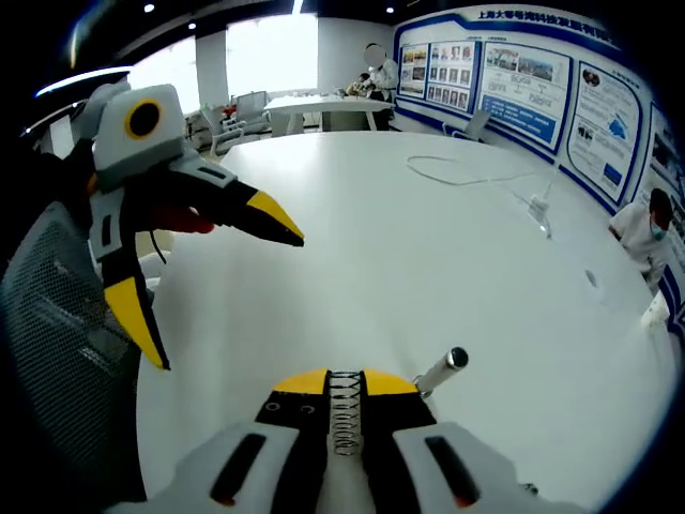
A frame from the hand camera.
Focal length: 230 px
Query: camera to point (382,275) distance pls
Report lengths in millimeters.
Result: About 204 mm.
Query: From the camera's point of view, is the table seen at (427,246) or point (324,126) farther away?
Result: Point (324,126).
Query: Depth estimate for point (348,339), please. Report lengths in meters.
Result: About 0.158 m.
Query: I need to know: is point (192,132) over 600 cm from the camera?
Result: No.
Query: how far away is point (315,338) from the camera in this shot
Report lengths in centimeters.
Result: About 15.8 cm.
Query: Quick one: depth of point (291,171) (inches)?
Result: About 14.5 in.
